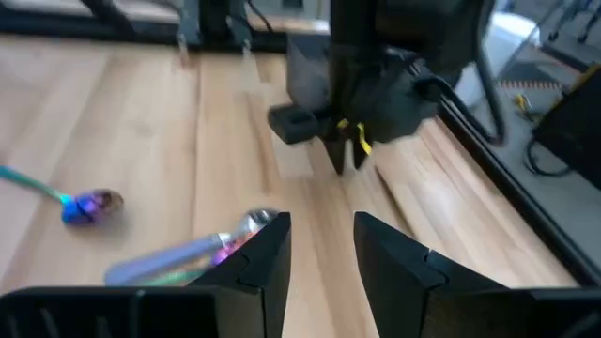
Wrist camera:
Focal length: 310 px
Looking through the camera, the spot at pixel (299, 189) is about 34.6 centimeters away.
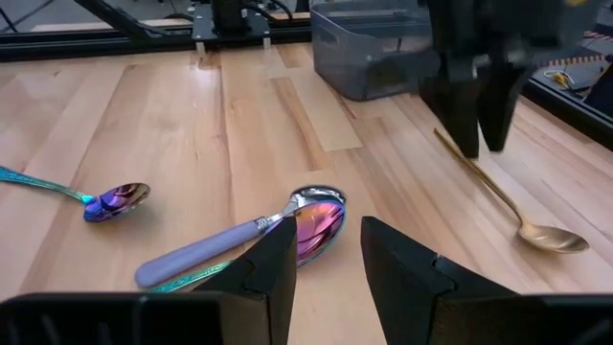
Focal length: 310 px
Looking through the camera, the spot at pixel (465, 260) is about 22.1 centimeters away.
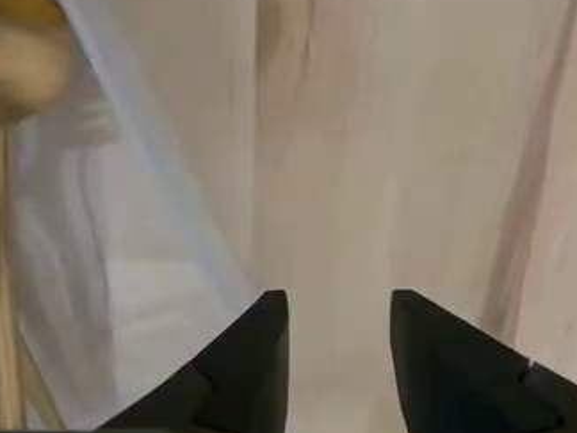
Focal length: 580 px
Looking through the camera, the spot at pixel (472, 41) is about 16.7 centimeters away.
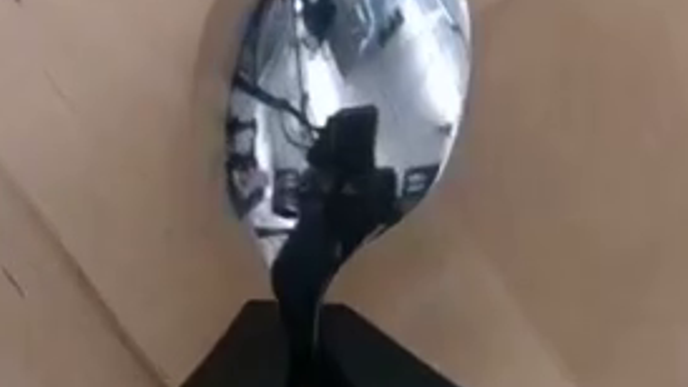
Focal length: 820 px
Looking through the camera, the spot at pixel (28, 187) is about 10.7 centimeters away.
